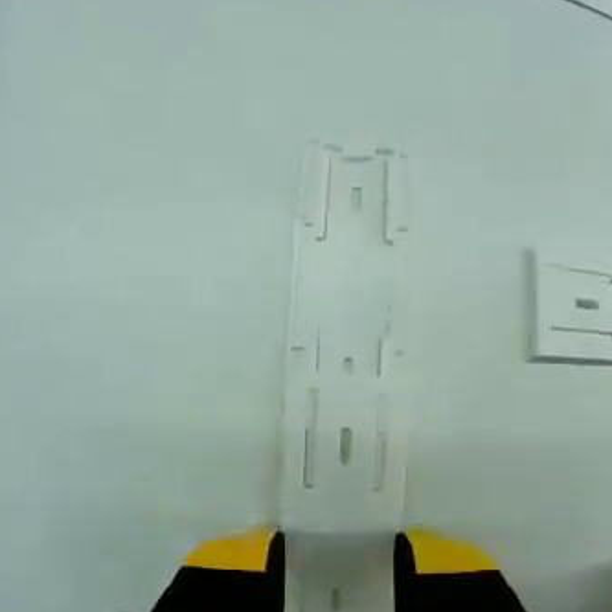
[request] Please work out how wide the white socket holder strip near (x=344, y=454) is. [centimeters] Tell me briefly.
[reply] Approximately 3.6 centimeters.
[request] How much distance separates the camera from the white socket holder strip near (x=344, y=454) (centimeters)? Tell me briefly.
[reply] Roughly 12.2 centimeters from the viewpoint.
